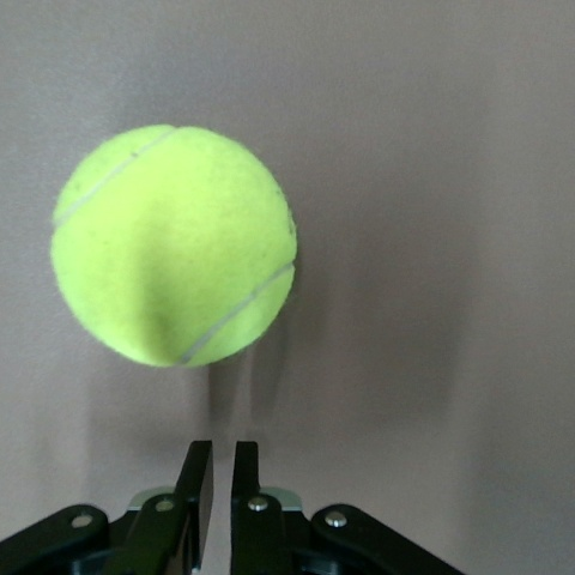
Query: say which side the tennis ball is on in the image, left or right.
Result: Left.
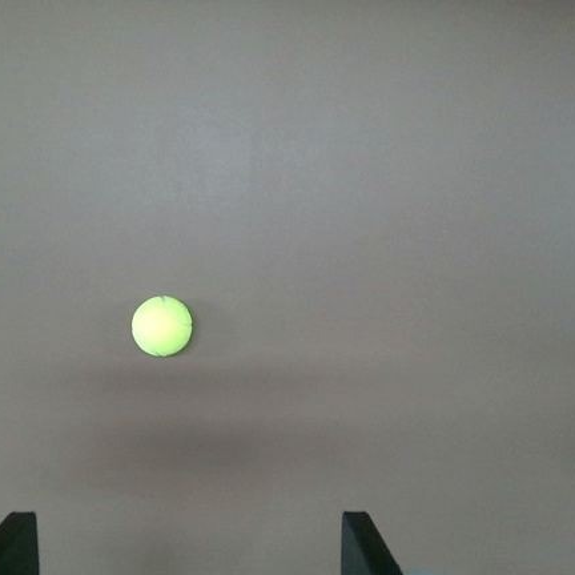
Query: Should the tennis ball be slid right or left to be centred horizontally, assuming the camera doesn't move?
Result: Right.
